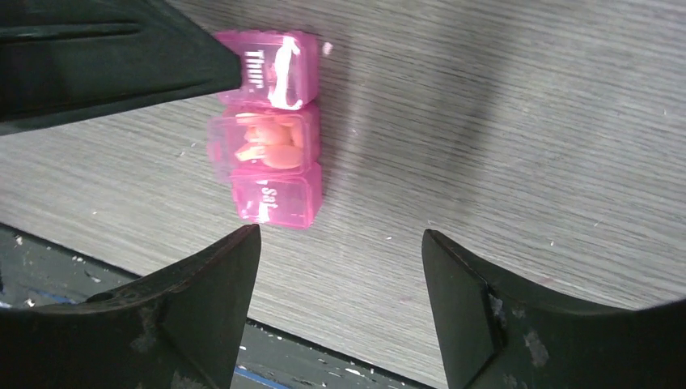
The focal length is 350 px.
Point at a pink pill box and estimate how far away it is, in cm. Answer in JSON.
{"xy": [271, 174], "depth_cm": 15.5}
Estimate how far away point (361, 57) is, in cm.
14.3
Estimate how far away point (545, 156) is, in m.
0.143
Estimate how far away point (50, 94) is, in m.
0.101
